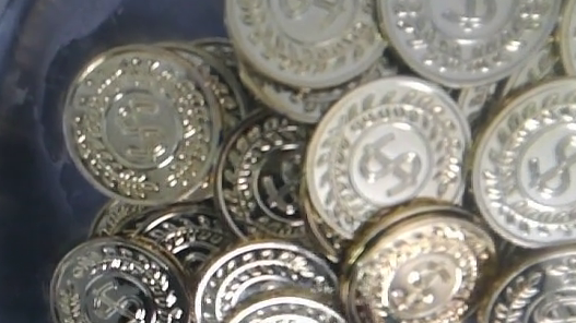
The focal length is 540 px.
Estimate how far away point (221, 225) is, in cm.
11.9
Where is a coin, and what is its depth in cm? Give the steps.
Position in the image: (388, 146)
Edge pixels: (306, 178), (467, 123)
Apparent size = √((467 − 306)² + (178 − 123)²) = 170 px
Physical size ≈ 3.4 cm
Depth = focal length × physical size ÷ apparent size = 540 × 3.4 ÷ 170 = 10.8 cm
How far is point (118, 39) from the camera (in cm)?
11.5
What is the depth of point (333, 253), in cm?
11.6
